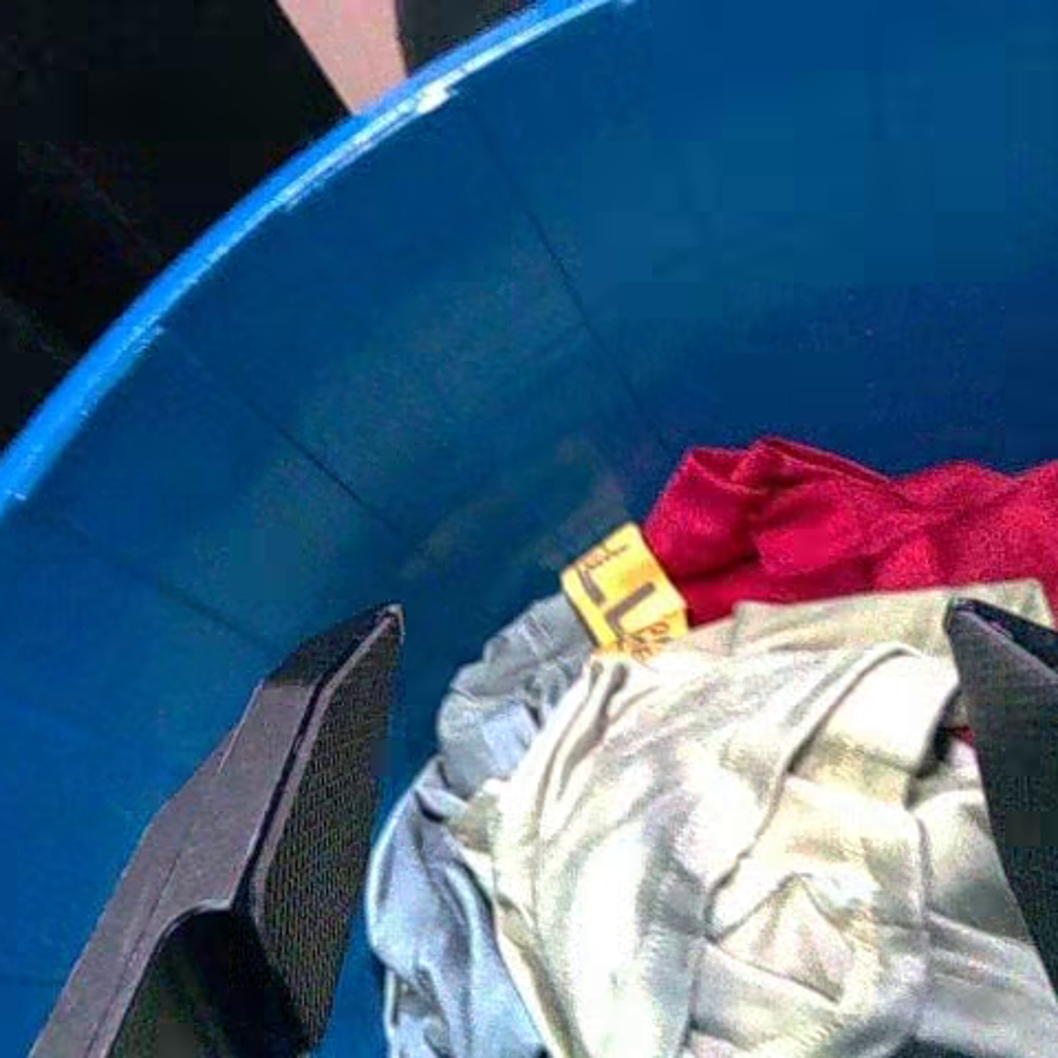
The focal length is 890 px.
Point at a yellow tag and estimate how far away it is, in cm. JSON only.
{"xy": [624, 589], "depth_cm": 27.7}
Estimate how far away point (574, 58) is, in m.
0.204
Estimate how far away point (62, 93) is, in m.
0.268
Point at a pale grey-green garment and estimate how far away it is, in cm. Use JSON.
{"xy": [759, 836], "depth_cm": 17.5}
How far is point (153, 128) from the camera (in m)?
0.289
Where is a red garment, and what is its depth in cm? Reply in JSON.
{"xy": [911, 530], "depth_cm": 24.1}
